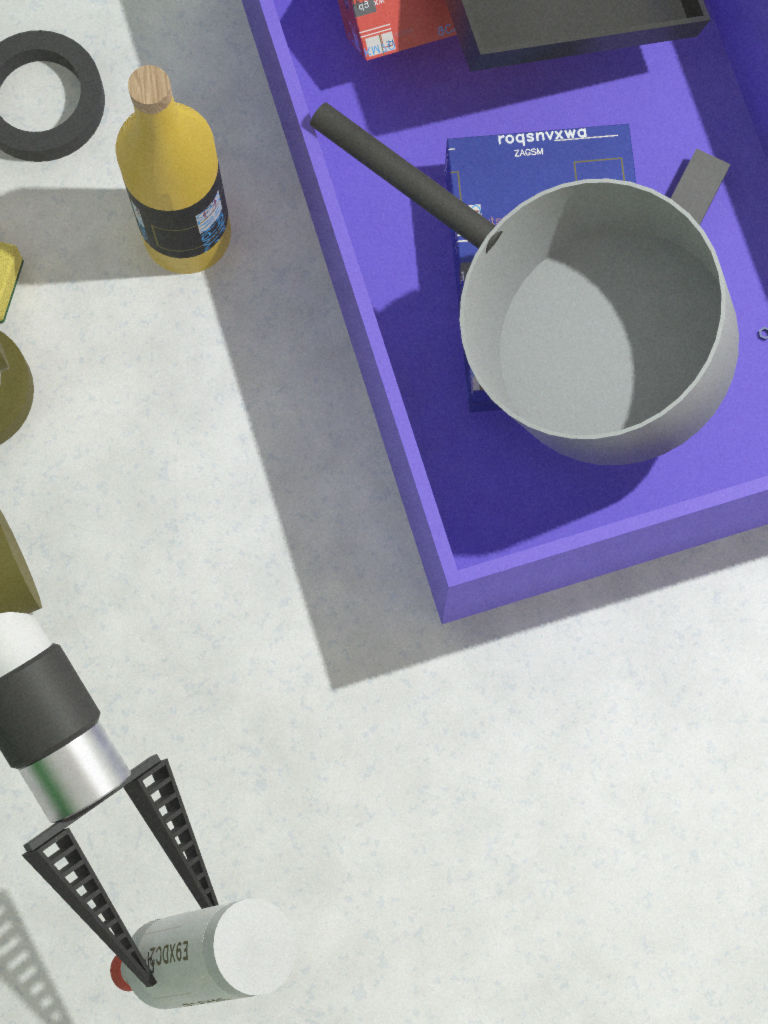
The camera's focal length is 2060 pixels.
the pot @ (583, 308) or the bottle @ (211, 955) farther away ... the pot
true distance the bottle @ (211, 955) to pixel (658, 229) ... 2.2 feet
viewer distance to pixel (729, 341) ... 5.1 feet
